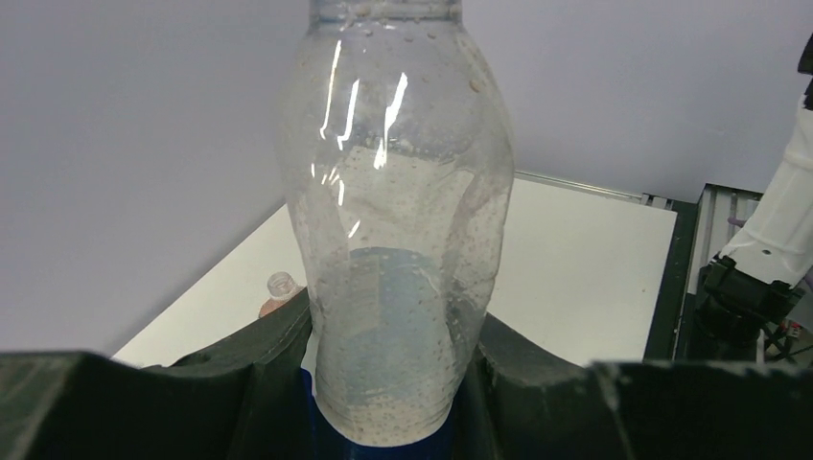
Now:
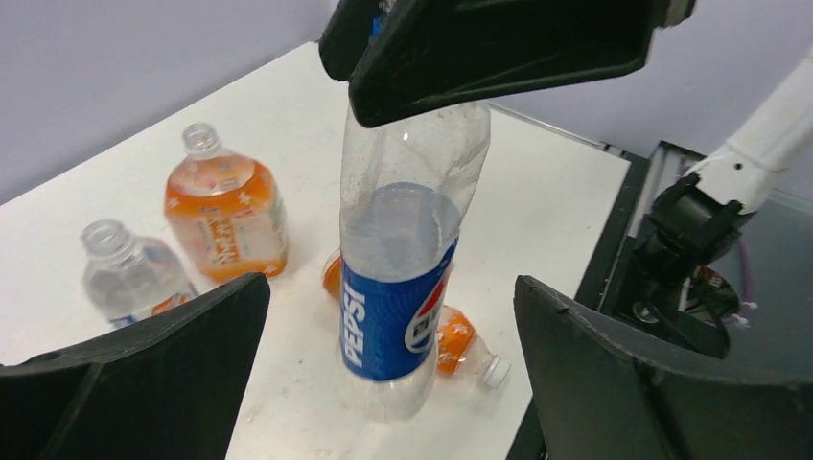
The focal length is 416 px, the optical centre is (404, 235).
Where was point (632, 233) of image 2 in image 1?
[691, 289]
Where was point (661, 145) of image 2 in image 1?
[707, 187]
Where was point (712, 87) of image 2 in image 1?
[747, 129]
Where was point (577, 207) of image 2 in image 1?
[629, 269]
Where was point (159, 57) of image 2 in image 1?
[234, 193]
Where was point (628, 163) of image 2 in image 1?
[675, 214]
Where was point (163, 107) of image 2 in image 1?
[240, 232]
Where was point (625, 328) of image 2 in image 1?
on the gripper
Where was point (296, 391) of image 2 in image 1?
out of view
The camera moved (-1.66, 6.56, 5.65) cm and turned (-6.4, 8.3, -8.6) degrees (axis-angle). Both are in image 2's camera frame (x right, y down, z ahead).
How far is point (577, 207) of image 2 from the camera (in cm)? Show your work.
Same point in image 1: (629, 269)
Lens distortion: small
Corrected for the turn = (629, 269) rotated by (6.4, -8.3, 8.6) degrees = (552, 249)
Disparity in y = 249 - 207 = 42 px
Pixels from centre = 249 - 235 = 14 px
Depth = (focal length * move down - pixels from centre * move ahead) / disparity = (416 * 6.56 - 14 * 5.65) / 42 = (2728.96 - 79.1) / 42 = 2649.86 / 42 = 63.1 cm
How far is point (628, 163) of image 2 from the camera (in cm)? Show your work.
Same point in image 1: (675, 214)
Lens distortion: small
Corrected for the turn = (675, 214) rotated by (6.4, -8.3, 8.6) degrees = (601, 204)
Disparity in y = 204 - 163 = 41 px
Pixels from centre = 204 - 235 = -31 px
Depth = (focal length * move down - pixels from centre * move ahead) / disparity = (416 * 6.56 - (-31) * 5.65) / 41 = (2728.96 - (-175.15)) / 41 = 2904.11 / 41 = 70.8 cm
